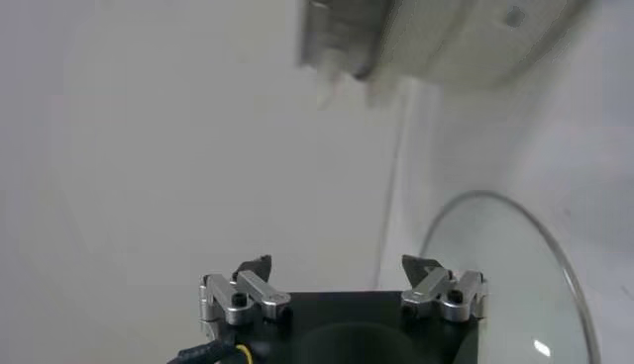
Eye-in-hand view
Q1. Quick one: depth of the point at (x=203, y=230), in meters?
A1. Approx. 0.639 meters.

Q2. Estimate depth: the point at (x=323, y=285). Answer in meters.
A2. Approx. 0.684 meters.

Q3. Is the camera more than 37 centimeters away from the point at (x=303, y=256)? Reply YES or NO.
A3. YES.

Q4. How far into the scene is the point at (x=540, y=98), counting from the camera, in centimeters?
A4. Approx. 29.4 centimeters.

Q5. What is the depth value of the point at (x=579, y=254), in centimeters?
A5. Approx. 24.0 centimeters.

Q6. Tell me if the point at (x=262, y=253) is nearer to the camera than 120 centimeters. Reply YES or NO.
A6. YES.

